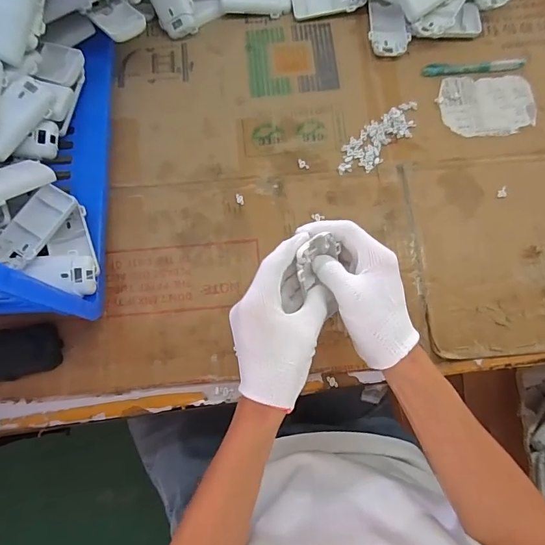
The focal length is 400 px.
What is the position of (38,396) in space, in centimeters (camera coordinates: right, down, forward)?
(-25.5, 13.6, 42.3)

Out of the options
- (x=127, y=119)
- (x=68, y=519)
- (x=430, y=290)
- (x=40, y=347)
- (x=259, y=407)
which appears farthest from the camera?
(x=68, y=519)

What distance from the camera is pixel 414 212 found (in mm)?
476

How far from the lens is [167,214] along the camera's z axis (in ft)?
1.540

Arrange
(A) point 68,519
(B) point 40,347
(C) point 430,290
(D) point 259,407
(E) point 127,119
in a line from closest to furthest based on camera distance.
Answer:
1. (D) point 259,407
2. (B) point 40,347
3. (C) point 430,290
4. (E) point 127,119
5. (A) point 68,519

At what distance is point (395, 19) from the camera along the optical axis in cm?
52.3

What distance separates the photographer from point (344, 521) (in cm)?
38.4

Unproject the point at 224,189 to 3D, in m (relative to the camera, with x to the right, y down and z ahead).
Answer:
(-0.058, -0.099, 0.482)

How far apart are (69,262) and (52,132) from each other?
149 millimetres

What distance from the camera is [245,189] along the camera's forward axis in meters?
0.482

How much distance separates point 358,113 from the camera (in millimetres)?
504

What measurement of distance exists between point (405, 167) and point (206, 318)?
0.293 m

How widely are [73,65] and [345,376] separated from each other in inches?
18.33

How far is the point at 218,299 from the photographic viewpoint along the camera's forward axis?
450 mm

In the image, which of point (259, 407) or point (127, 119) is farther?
point (127, 119)

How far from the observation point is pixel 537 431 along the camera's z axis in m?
0.751

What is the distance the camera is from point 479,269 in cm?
46.2

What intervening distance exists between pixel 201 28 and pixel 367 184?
30.2cm

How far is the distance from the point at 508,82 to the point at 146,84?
45.5cm

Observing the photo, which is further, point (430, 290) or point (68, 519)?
point (68, 519)

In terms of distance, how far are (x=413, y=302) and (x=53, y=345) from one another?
1.320ft

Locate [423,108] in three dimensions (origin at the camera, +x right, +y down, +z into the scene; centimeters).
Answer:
(18.7, -20.1, 50.8)
